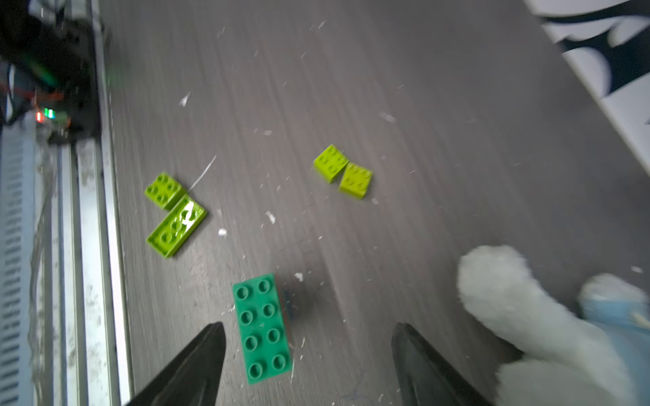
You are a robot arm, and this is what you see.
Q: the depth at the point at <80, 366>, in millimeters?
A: 236 mm
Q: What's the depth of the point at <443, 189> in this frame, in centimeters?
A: 30.1 cm
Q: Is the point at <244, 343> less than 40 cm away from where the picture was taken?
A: Yes
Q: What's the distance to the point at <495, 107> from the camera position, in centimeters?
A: 33.9 cm
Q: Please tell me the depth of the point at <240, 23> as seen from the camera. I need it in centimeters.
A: 36.5 cm
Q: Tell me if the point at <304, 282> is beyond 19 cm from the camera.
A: Yes
